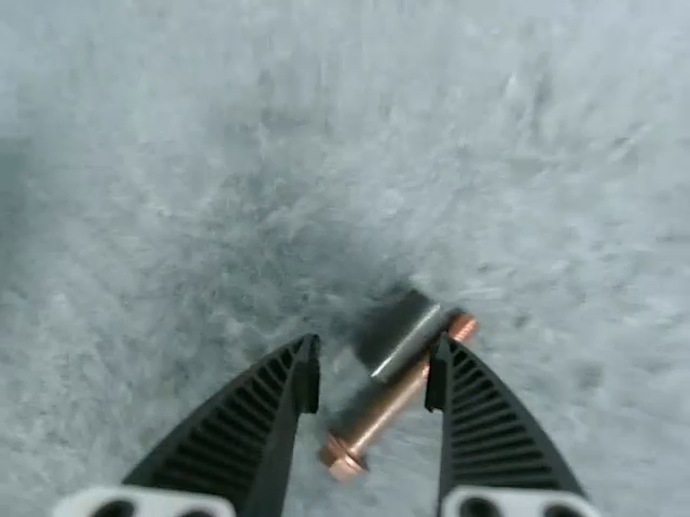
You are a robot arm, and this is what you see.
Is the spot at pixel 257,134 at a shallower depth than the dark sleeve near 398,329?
no
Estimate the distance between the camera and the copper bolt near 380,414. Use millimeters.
173 millimeters
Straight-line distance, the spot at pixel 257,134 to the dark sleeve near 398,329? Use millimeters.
116 millimeters
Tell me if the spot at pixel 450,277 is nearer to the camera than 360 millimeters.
yes
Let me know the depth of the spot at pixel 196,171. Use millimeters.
227 millimeters
